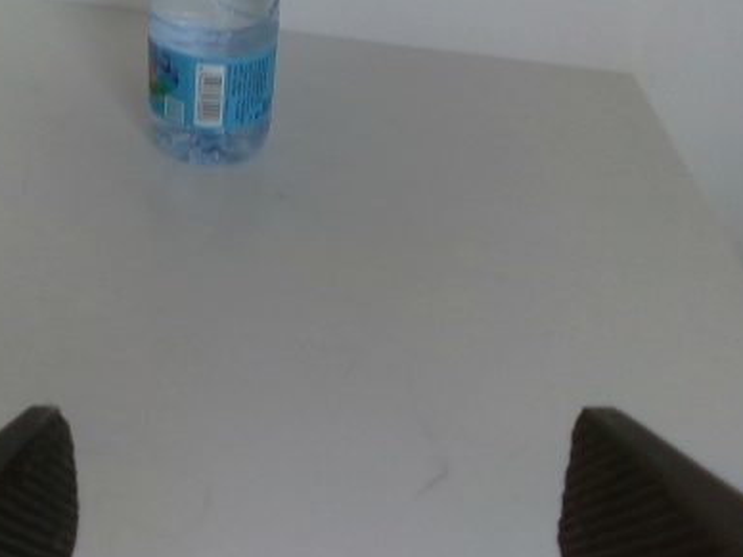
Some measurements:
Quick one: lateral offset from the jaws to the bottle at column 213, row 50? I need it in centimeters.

left by 3.8

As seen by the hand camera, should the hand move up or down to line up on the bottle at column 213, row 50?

up

